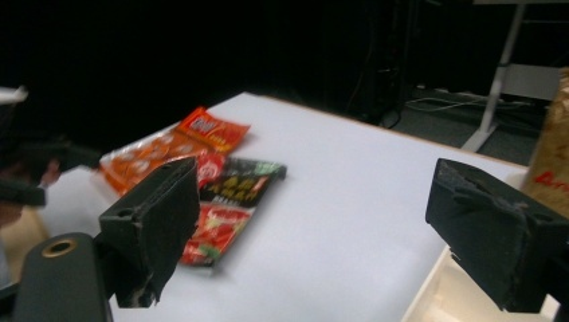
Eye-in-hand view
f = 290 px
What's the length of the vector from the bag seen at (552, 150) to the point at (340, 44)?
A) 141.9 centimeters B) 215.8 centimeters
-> A
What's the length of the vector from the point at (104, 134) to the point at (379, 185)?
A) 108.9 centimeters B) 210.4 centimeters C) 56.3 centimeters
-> A
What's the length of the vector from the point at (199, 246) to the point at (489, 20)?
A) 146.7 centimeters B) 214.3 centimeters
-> B
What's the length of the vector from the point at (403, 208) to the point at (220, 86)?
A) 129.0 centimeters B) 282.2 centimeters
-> A
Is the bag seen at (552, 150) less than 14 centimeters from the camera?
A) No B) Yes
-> A
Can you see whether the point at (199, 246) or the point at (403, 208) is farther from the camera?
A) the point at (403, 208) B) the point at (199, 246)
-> A
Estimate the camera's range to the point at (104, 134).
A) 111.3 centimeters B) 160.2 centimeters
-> A
